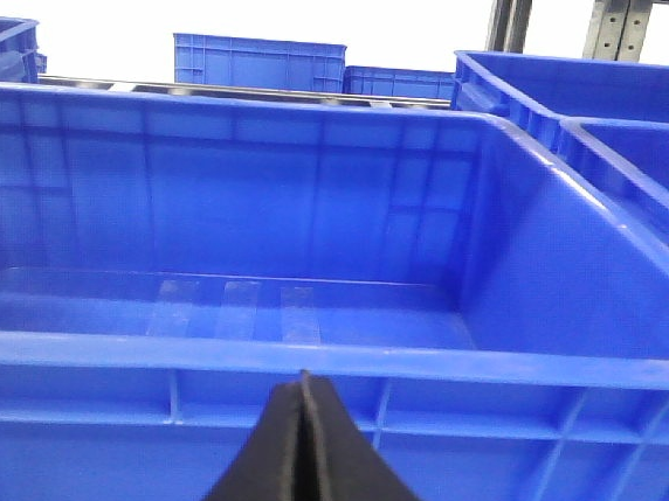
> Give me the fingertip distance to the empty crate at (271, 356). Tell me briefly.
Close to 6.4 centimetres.
